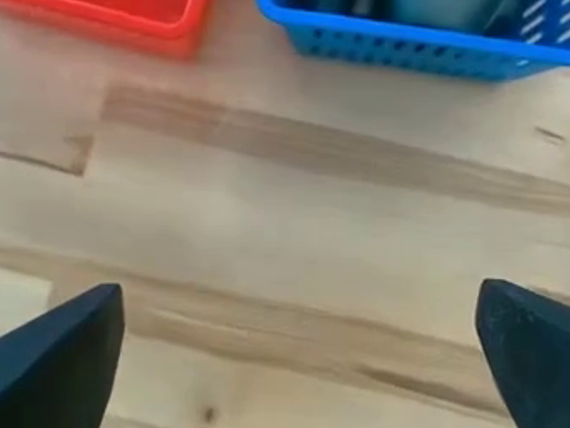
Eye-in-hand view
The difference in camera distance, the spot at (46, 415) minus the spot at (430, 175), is -0.153 m.
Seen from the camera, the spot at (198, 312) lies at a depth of 0.218 m.
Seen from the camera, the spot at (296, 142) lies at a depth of 0.227 m.
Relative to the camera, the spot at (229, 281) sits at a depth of 0.220 m.
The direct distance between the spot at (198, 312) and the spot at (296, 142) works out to 0.079 m.
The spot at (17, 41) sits 0.231 m from the camera.
